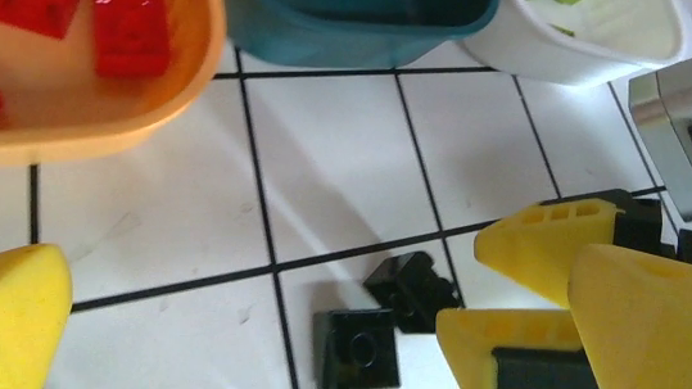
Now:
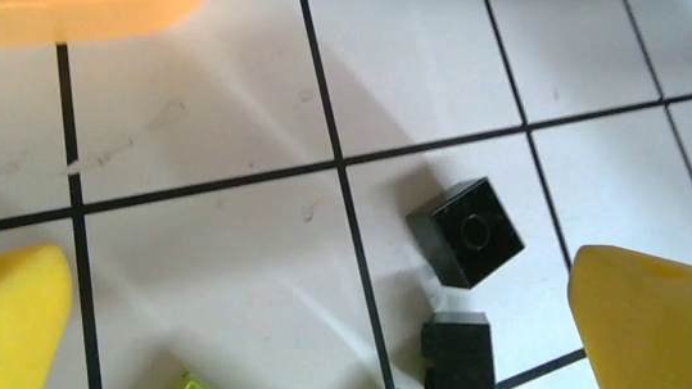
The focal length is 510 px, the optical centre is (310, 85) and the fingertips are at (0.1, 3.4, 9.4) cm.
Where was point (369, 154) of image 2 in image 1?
[301, 260]
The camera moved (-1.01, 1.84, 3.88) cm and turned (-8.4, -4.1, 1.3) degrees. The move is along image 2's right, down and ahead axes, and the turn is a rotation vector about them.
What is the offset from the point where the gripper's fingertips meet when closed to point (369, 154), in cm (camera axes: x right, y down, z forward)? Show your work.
Match in image 1: (301, 260)
Lens distortion: small
Without the rotation = (301, 260) rotated by (8.4, 4.1, -1.3) degrees = (340, 180)
Shift in x = 340 - 369 = -29 px
Pixels from centre = 340 - 310 = 30 px
Depth = (focal length * move right - pixels from centre * move ahead) / shift = (510 * (-1.01) - 30 * 3.88) / (-29) = (-515.1 - 116.4) / (-29) = -631.5 / (-29) = 21.8 cm
Right of the camera = (x - centre x) * depth / focal length = (369 - 310) * 21.8 / 510 = 2.5 cm
Down from the camera = (y - centre y) * depth / focal length = (154 - 85) * 21.8 / 510 = 2.9 cm
Offset = (right, down, depth) - fingertips = (2.5, 2.9, 21.8) - (0.1, 3.4, 9.4) = (2.4, -0.5, 12.4) cm
Between the fingers? no
